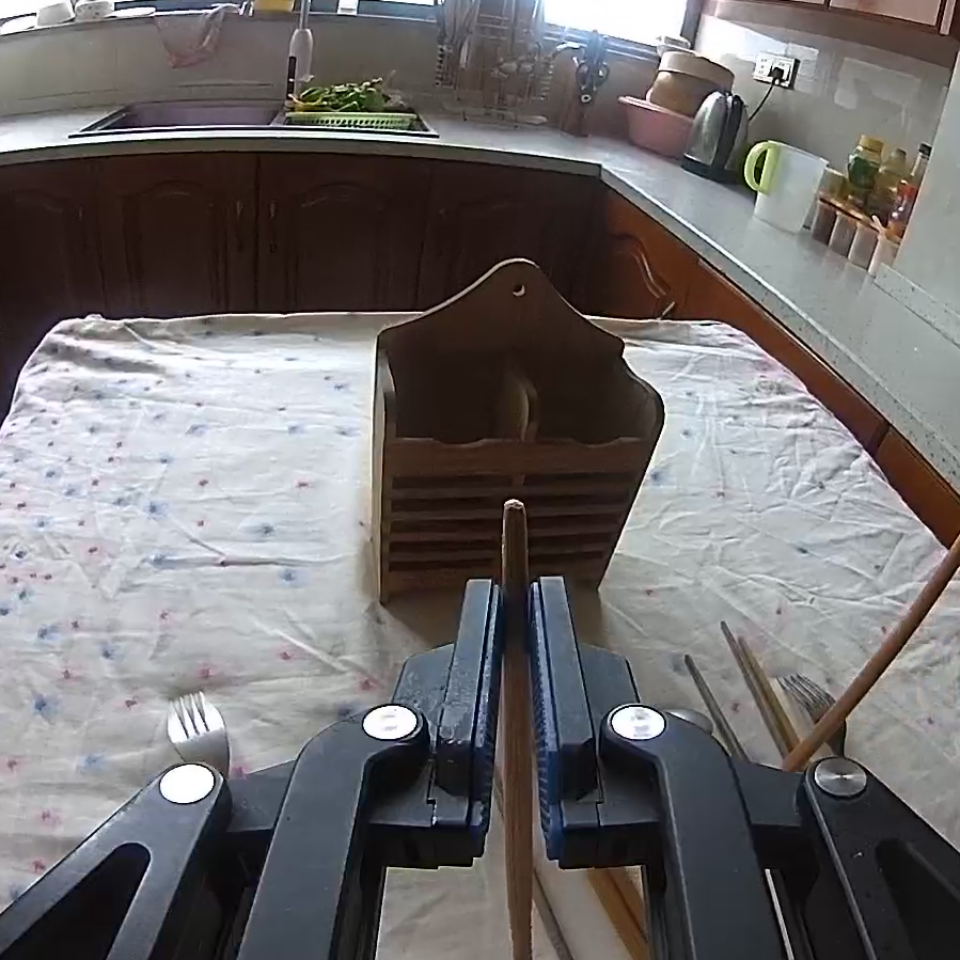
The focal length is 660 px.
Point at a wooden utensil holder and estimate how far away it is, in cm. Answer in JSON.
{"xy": [500, 397], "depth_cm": 37.0}
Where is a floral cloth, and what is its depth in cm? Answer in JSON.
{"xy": [162, 528], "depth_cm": 38.1}
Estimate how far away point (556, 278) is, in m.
1.48
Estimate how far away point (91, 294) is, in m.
1.22
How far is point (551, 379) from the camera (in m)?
0.38
